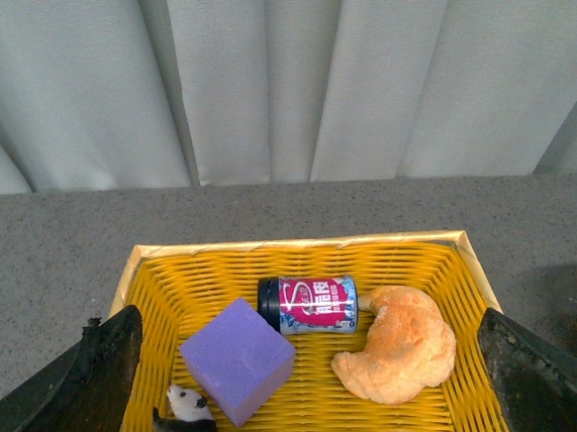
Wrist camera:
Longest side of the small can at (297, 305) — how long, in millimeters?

76

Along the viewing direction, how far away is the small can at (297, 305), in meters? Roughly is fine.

0.31

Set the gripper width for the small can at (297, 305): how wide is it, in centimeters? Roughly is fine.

4

